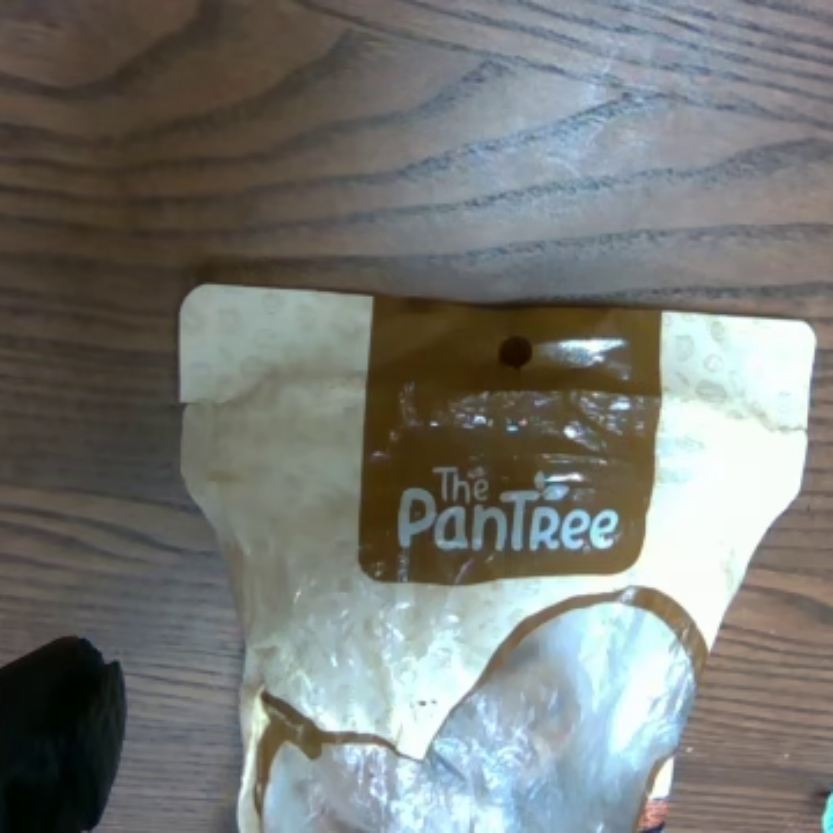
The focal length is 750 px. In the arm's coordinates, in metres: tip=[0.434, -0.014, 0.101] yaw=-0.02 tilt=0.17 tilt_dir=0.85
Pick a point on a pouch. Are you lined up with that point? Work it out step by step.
Pouch: at (500, 463)
Spot straight below the gripper: (426, 452)
Offset right in the image ≈ 0.017 m
Offset up in the image ≈ -0.003 m
Image right, in the arm's axes = (cos(yaw), sin(yaw)) = (cos(-0.02), sin(-0.02)) = (1.000, -0.020)
Image up, in the arm's axes = (-sin(yaw), cos(yaw)) = (0.020, 1.000)
Move = offset right × image right + offset up × image up = 0.017 × (1.000, -0.020) + (-0.003) × (0.020, 1.000) = (0.017, -0.003) m
New position = tip + move = (0.434, -0.014) + (0.017, -0.003) = (0.451, -0.017) m
Length of the move = √(0.017² + (-0.003)²) = 0.017 m
Lined up (within 0.02 m)? 0.017 < 0.02, so yes
